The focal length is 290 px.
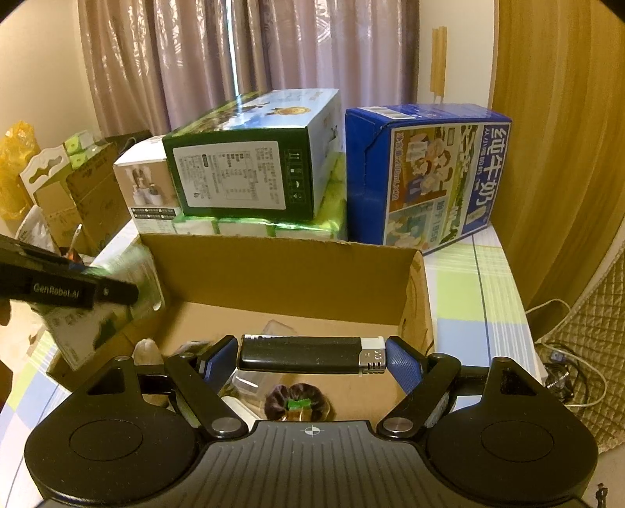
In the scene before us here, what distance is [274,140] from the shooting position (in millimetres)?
301

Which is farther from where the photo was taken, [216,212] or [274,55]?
[274,55]

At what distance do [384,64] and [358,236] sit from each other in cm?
104.4

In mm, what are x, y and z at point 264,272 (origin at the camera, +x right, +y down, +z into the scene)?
(-53, 2, 329)

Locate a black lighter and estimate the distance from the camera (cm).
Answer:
(300, 353), 13.5 cm

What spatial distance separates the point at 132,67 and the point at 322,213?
159.4 cm

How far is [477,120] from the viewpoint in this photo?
1.064ft

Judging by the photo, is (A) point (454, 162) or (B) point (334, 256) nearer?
(B) point (334, 256)

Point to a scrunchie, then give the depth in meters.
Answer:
(299, 403), 0.258 meters

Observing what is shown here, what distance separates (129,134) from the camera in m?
1.311

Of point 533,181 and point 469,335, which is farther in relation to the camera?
point 533,181

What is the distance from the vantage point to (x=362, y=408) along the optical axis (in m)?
0.288

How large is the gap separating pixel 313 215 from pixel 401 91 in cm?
106.3

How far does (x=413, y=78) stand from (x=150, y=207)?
116.3 cm

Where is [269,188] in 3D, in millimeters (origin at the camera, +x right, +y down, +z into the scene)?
(-51, -100, 345)

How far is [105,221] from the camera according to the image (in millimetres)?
1047

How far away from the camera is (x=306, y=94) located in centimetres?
43.1

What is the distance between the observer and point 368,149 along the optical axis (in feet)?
1.082

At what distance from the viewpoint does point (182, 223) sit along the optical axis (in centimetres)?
40.7
